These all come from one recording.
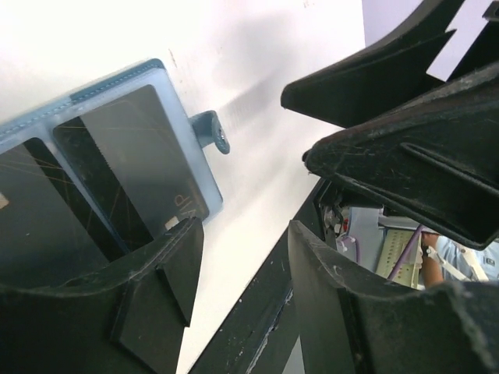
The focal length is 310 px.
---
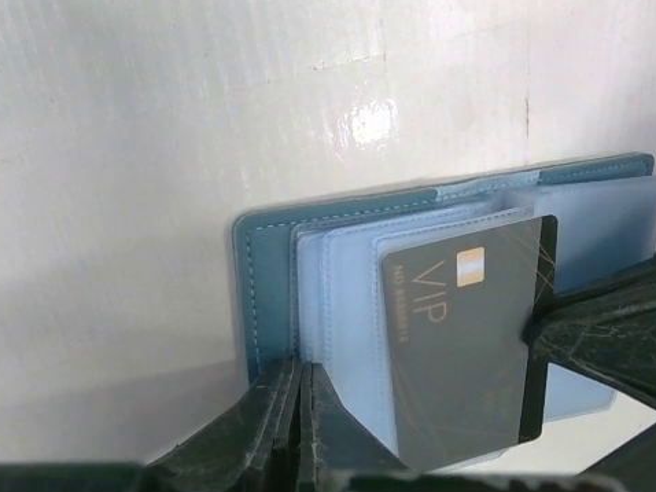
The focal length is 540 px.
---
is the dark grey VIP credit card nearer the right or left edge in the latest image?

Right

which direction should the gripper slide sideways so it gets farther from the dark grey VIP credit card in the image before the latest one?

Right

